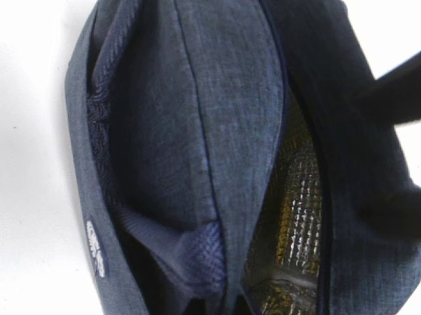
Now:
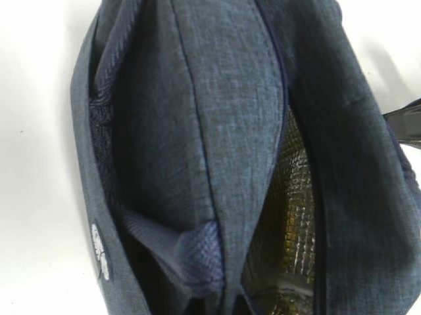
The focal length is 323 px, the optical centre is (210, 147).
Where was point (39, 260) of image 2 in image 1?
[33, 257]
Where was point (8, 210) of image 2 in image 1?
[2, 206]
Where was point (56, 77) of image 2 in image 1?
[51, 73]
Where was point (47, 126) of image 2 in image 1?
[41, 123]
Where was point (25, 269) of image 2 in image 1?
[19, 265]
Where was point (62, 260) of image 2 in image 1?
[56, 256]
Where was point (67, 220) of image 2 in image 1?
[61, 216]
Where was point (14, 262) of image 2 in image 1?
[8, 258]
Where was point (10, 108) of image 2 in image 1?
[4, 104]
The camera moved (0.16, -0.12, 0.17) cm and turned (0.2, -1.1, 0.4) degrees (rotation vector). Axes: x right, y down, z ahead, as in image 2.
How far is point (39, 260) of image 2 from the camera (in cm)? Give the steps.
Match in image 1: (33, 257)
Lens distortion: small
Without the rotation = (33, 257) rotated by (-0.2, 1.1, -0.4) degrees = (42, 258)
Disparity in x = 42 - 39 = 3 px, too small to triangulate
Estimated depth ~ 26.8 cm
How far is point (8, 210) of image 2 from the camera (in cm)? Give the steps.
Match in image 1: (2, 206)
Lens distortion: small
Without the rotation = (2, 206) rotated by (-0.2, 1.1, -0.4) degrees = (11, 208)
Disparity in x = 11 - 8 = 3 px, too small to triangulate
Estimated depth ~ 27.2 cm
